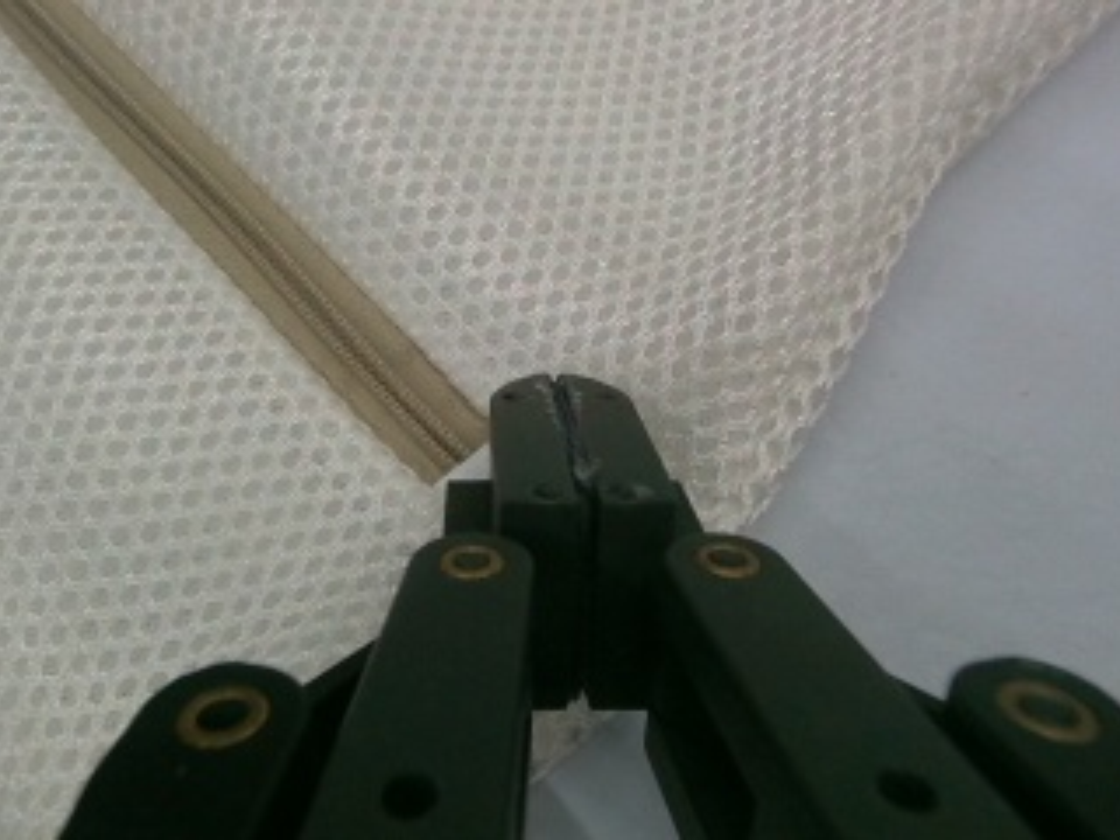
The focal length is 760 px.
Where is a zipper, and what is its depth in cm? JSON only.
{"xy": [243, 211], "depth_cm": 12.5}
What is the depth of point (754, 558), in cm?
7.1
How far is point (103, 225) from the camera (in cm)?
12.3
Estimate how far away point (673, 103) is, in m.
0.13
